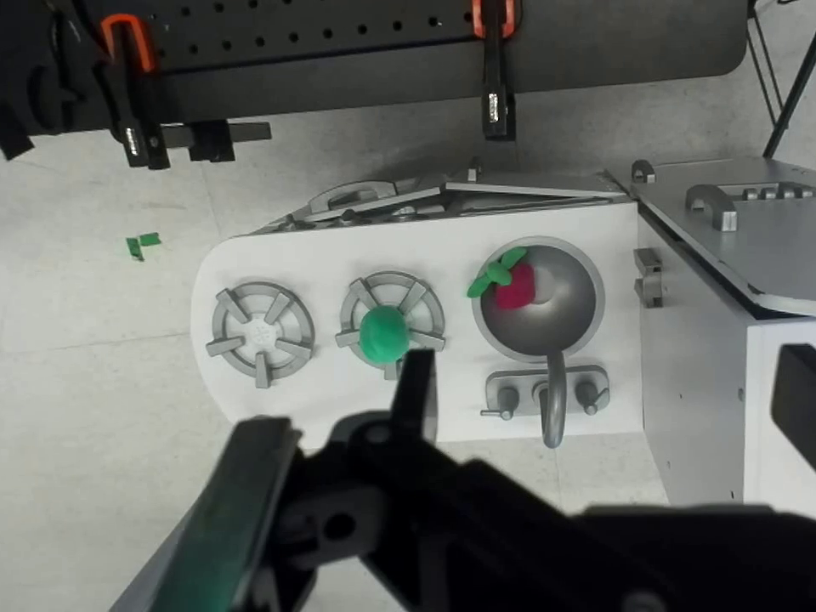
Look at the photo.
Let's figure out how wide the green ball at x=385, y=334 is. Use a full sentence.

To fit around the green ball at x=385, y=334, the fingers should spread 5.6 centimetres.

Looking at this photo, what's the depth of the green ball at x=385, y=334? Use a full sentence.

From the viewpoint of this photo, the green ball at x=385, y=334 is 71.3 centimetres away.

